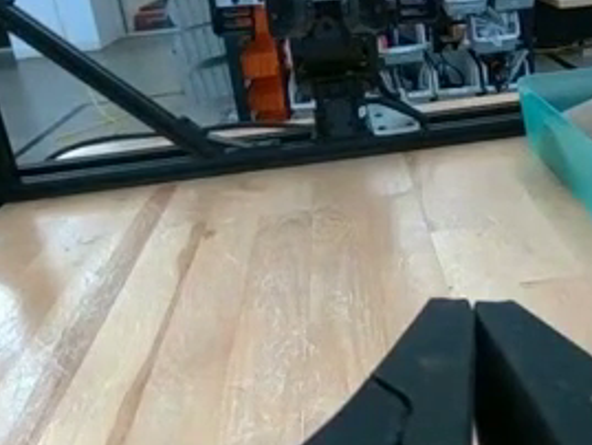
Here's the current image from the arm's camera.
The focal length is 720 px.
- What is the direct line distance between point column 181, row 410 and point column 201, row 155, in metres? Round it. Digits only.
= 0.41
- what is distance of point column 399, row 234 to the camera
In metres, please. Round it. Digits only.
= 0.57
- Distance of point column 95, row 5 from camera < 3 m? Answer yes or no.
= No.
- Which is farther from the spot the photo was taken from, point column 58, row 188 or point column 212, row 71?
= point column 212, row 71
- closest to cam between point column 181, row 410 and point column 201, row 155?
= point column 181, row 410
